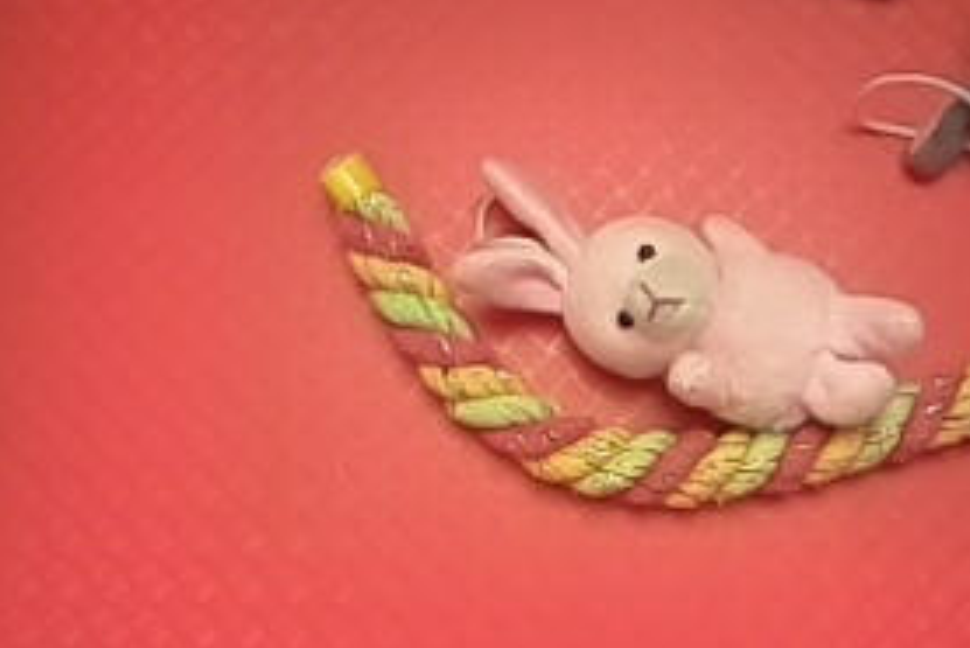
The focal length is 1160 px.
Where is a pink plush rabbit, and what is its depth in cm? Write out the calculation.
Pixel: (754, 338)
Endpoints: (528, 234), (891, 390)
Span in the image = sqrt((891 - 528)^2 + (390 - 234)^2) = 395 px
Actual span: about 9.3 cm
Distance = focal length * actual span / span in the image = 1160 * 9.3 / 395 = 27.3 cm
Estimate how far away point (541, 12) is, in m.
0.30
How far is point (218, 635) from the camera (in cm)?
28.6
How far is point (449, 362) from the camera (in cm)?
27.7
